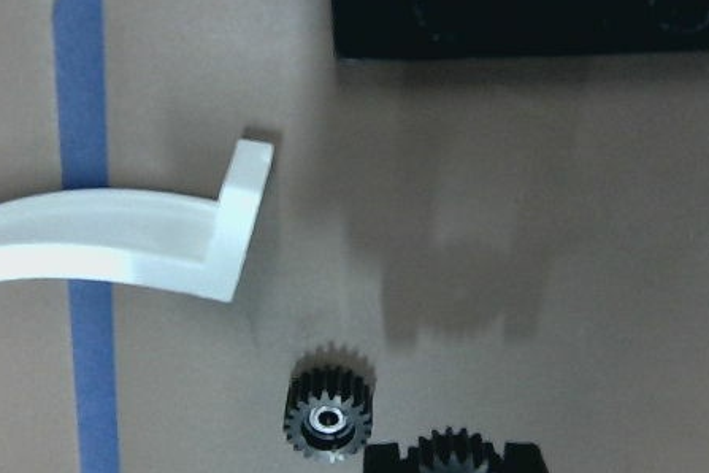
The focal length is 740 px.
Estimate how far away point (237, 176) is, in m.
0.140
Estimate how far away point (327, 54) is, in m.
0.151
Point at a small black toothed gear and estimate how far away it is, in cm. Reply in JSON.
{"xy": [329, 408], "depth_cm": 17.9}
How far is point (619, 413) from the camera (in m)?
0.193
